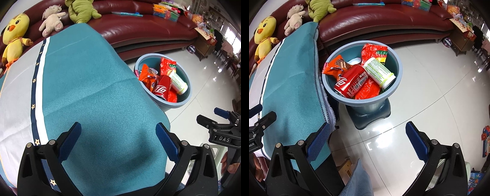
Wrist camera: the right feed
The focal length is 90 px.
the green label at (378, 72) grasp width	4.9 cm
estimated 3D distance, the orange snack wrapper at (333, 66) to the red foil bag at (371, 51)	13.1 cm
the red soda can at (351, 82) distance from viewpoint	23.0 cm
